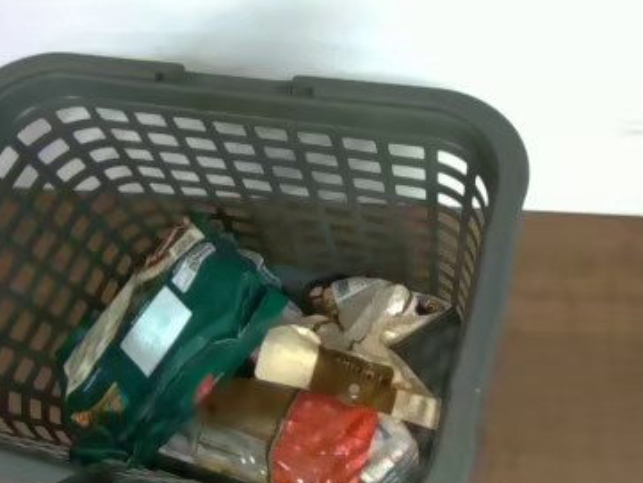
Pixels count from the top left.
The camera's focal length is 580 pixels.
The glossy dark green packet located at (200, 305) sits 444 millimeters from the camera.
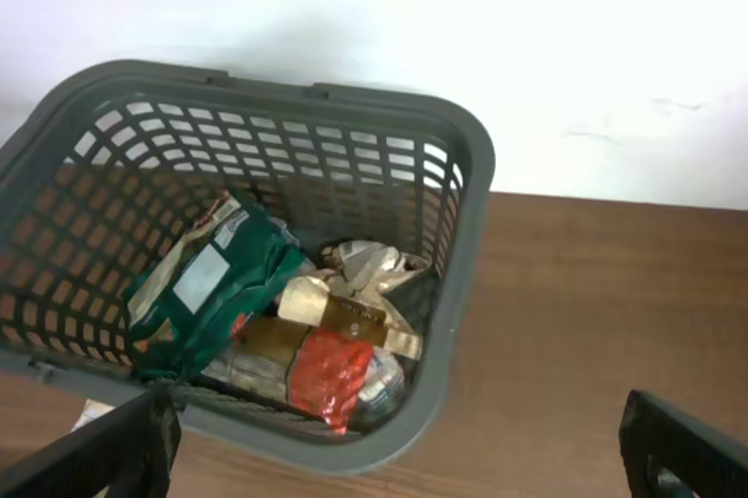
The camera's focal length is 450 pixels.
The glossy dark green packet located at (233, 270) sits 438 millimeters from the camera.
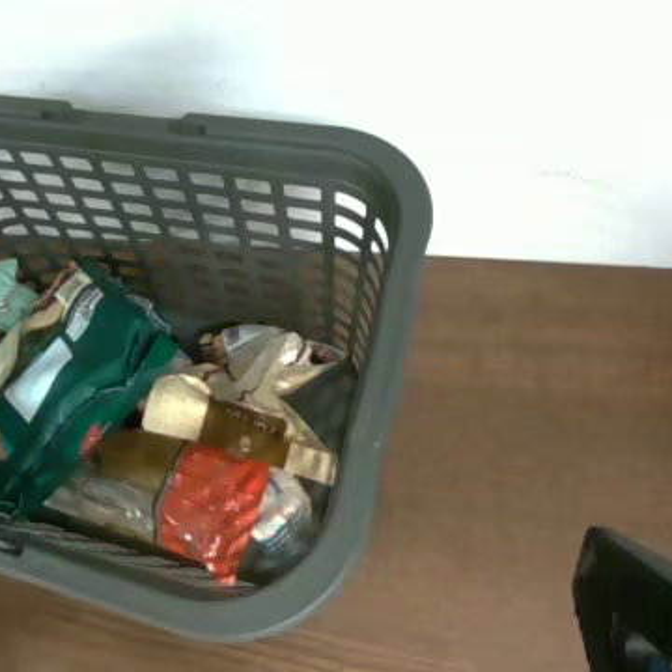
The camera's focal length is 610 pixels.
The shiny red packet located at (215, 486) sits 453 millimeters from the camera.
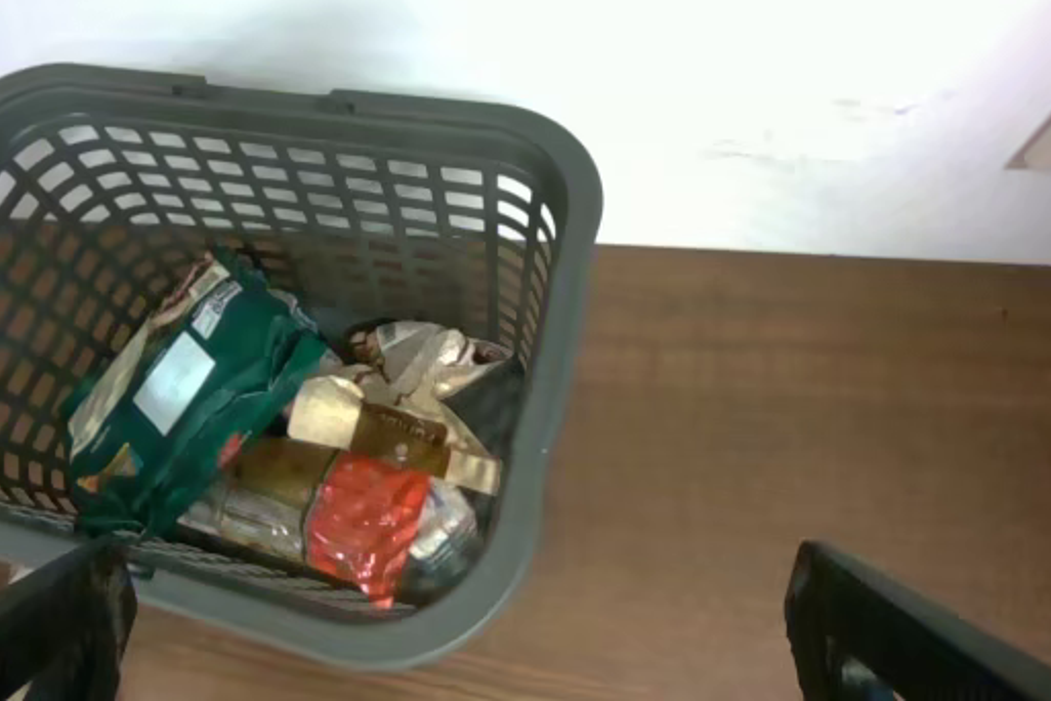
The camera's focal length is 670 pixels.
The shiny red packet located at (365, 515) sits 449 millimeters from the camera.
